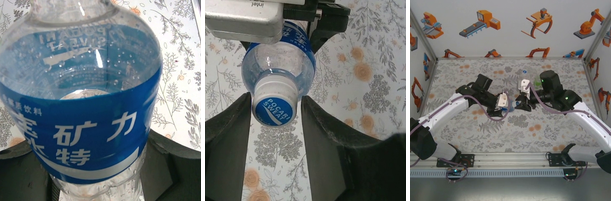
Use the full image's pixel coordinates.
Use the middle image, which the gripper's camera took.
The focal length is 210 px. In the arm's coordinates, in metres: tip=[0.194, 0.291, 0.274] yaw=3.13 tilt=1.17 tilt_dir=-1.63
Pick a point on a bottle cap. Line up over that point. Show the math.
Bottle cap: at (275, 105)
Spot straight below the gripper: (276, 99)
Error right in the image: about -0.001 m
Error up in the image: about -0.006 m
Image right, in the arm's axes = (cos(yaw), sin(yaw)) = (cos(3.13), sin(3.13)) = (-1.000, 0.012)
Image up, in the arm's axes = (-sin(yaw), cos(yaw)) = (-0.012, -1.000)
Move = error right * image right + error up * image up = -0.001 * (-1.000, 0.012) + (-0.006) * (-0.012, -1.000) = (0.001, 0.006) m
Goal = tip + move = (0.194, 0.291) + (0.001, 0.006) = (0.195, 0.297) m
Distance to move = sqrt(0.001^2 + 0.006^2) = 0.006 m
Lined up before the move (within 0.02 m)? 0.006 < 0.02, so yes
